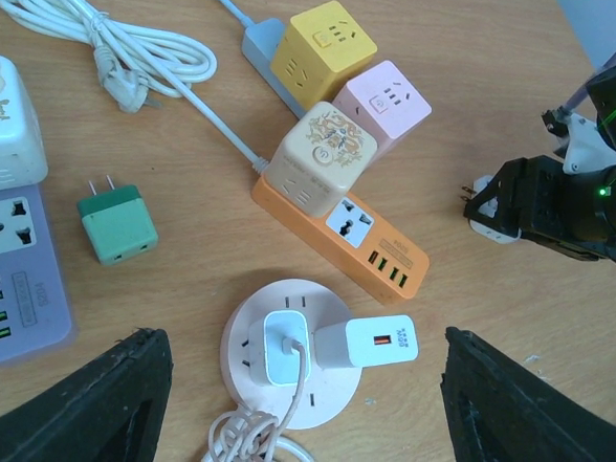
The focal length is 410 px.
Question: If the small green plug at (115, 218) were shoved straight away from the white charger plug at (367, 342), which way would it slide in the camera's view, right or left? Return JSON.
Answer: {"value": "left"}

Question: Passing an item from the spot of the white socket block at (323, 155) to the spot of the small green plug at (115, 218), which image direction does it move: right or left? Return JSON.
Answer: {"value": "left"}

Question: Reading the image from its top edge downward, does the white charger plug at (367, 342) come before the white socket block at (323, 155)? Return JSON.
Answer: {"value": "no"}

